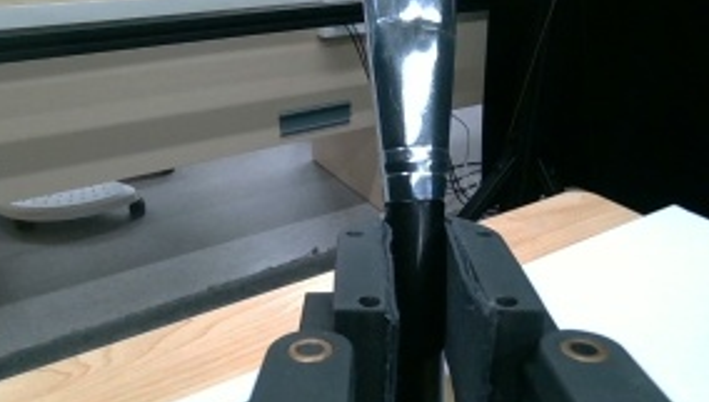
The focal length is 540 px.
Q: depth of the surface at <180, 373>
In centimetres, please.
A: Approx. 34.3 cm.
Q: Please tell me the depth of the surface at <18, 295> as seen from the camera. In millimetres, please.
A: Approx. 1438 mm.
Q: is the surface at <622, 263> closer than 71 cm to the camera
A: Yes.
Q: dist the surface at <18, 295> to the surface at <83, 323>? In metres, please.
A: Approx. 0.250 m.
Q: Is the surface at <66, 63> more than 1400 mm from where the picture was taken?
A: No.
